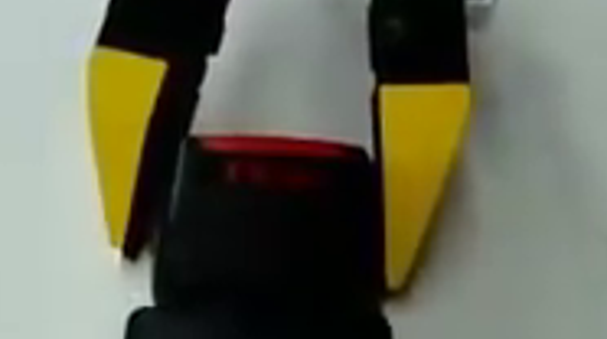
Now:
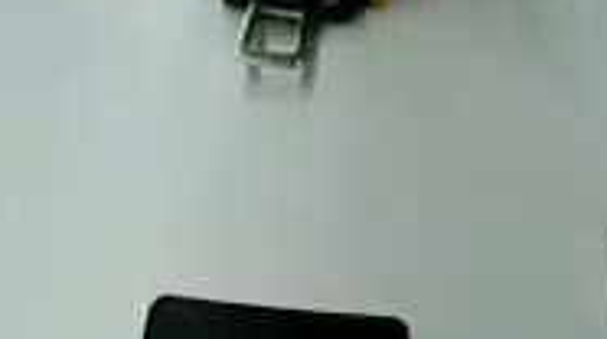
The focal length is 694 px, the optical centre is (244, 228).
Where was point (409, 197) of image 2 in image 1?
hidden
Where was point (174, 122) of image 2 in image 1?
hidden
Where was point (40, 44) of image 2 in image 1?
[34, 56]
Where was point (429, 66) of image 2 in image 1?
hidden
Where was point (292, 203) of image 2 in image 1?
hidden
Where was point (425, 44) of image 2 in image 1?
hidden
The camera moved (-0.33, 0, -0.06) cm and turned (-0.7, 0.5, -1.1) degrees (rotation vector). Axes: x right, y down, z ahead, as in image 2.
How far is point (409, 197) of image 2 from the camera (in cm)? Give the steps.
In image 1: hidden, so can't triangulate
Depth ≈ 19.0 cm
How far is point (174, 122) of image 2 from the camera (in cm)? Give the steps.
In image 1: hidden, so can't triangulate
Depth ≈ 20.8 cm
